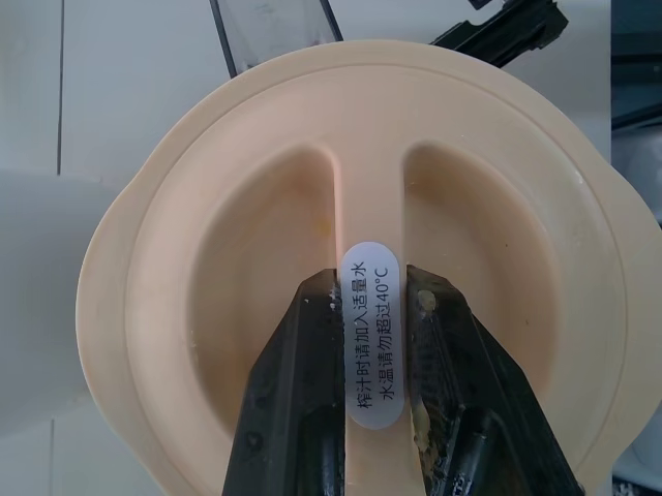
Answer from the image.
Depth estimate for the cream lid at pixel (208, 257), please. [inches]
About 3.8 inches

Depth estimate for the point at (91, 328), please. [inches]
About 3.7 inches

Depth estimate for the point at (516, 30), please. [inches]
About 5.6 inches

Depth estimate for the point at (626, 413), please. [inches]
About 3.7 inches

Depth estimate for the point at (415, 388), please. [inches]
About 3.1 inches

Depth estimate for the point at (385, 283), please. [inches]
About 3.5 inches

